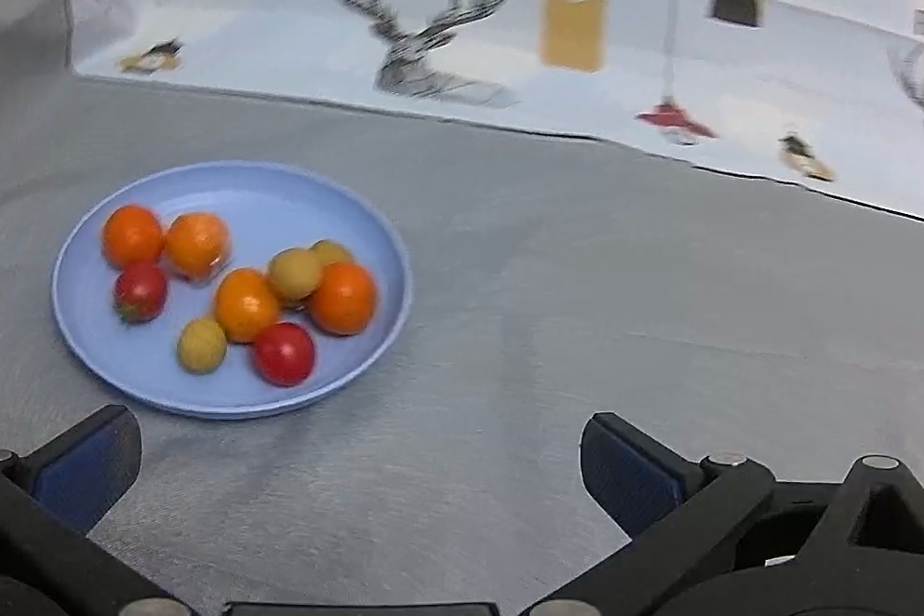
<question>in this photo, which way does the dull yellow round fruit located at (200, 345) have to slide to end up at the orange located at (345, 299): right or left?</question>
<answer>Right</answer>
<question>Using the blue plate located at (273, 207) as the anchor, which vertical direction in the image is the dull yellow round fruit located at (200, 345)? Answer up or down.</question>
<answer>Down</answer>
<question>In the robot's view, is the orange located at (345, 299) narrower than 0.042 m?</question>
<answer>Yes</answer>
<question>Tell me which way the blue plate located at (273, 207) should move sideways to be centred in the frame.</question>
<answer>Right</answer>
